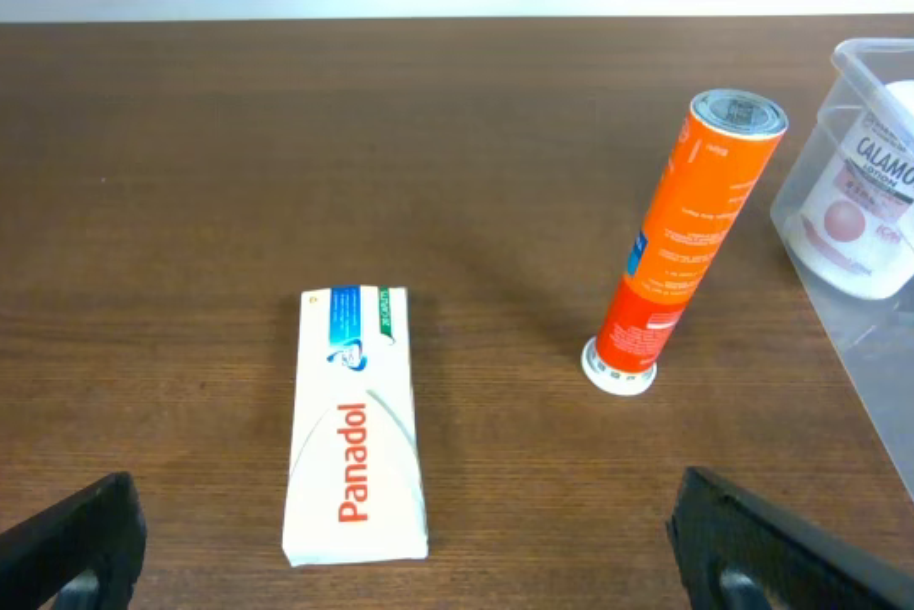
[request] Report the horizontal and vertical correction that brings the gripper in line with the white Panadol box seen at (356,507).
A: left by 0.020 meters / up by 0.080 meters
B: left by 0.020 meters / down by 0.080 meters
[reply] B: left by 0.020 meters / down by 0.080 meters
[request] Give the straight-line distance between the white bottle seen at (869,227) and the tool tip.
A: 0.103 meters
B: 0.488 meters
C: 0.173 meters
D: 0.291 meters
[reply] D: 0.291 meters
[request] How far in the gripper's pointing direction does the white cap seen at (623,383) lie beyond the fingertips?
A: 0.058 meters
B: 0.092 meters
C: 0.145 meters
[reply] C: 0.145 meters
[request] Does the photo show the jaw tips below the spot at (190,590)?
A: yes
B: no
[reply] B: no
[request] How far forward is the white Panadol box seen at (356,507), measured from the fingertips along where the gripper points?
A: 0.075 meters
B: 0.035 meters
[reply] A: 0.075 meters
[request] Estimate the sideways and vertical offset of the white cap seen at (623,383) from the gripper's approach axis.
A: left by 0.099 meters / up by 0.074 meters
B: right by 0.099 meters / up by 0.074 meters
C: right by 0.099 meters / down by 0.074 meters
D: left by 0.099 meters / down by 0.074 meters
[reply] C: right by 0.099 meters / down by 0.074 meters
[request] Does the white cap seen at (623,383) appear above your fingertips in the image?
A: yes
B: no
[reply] A: yes
